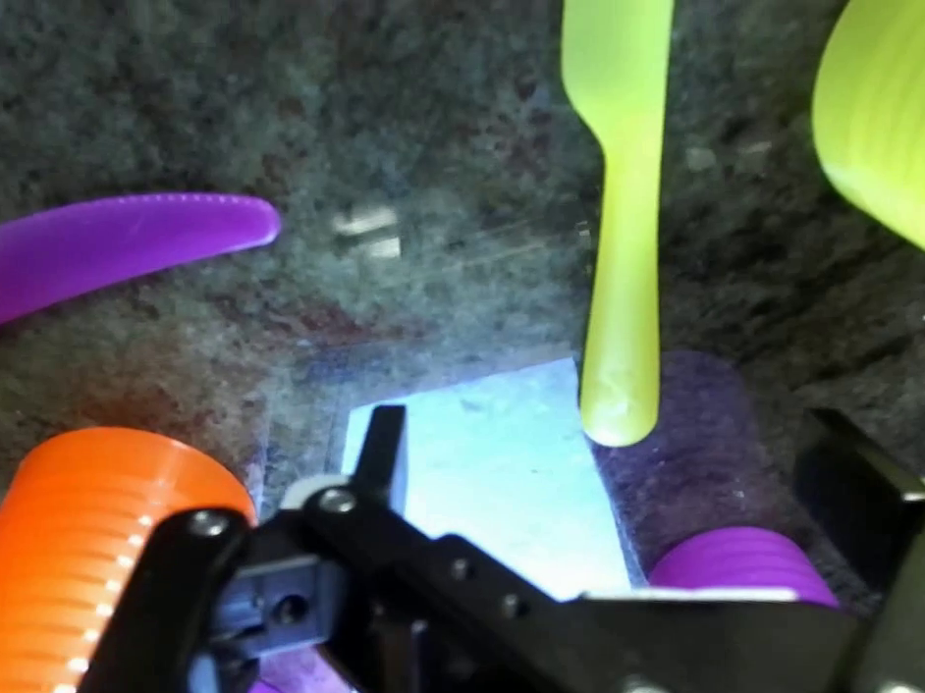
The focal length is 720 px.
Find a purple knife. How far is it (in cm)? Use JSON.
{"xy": [105, 245], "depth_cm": 17.8}
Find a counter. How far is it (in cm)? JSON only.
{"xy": [417, 129], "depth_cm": 16.5}
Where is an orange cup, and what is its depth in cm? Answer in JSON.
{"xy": [81, 550], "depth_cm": 18.9}
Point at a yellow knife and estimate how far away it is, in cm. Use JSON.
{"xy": [629, 221], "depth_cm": 17.6}
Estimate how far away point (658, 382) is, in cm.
20.7
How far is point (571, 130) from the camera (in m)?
0.166
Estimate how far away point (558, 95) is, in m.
0.161
